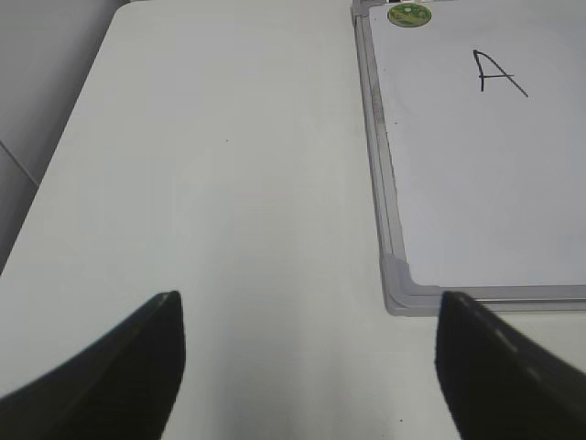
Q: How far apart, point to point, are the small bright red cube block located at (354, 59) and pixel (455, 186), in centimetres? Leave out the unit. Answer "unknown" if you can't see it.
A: unknown
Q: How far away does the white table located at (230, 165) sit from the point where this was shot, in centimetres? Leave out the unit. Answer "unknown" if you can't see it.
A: 46.4
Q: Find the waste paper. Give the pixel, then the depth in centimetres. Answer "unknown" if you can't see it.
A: unknown
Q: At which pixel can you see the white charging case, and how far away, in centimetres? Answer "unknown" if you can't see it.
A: unknown
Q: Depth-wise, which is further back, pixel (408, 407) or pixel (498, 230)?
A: pixel (498, 230)
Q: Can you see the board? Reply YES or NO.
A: YES.
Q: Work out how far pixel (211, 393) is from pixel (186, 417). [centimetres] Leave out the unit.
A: 2.3
